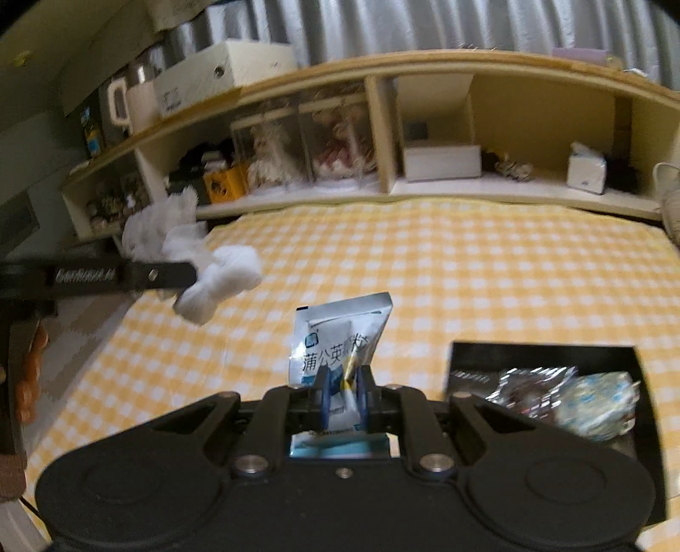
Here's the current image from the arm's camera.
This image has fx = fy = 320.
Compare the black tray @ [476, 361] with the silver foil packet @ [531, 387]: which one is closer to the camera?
It looks like the silver foil packet is nearer.
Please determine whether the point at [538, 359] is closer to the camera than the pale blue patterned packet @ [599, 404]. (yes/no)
no
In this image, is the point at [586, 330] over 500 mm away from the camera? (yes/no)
no
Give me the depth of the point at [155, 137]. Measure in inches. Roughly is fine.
26 in from the camera.
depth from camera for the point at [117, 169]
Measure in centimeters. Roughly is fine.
Its depth is about 110 cm.
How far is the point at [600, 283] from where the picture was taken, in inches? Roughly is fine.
It's roughly 14 in from the lens.
